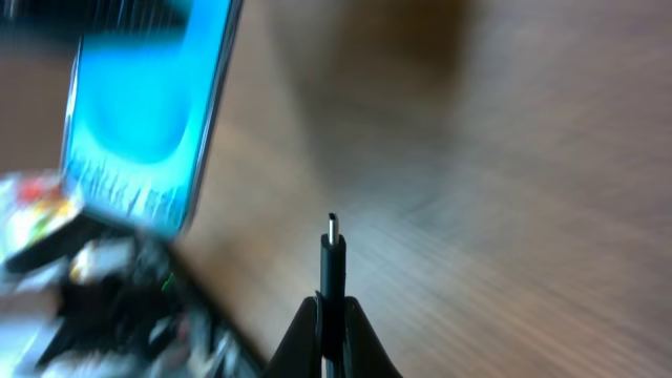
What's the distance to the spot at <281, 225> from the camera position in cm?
30 cm from the camera.

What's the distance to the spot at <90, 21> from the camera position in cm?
13 cm from the camera.

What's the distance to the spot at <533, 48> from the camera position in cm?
14 cm from the camera.

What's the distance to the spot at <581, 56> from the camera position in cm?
13 cm from the camera.

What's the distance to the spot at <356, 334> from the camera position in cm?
7 cm from the camera.

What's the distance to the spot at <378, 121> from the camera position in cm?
21 cm from the camera.

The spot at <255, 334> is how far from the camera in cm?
Its depth is about 37 cm.

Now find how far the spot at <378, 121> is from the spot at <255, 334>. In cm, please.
Around 28 cm, point to point.

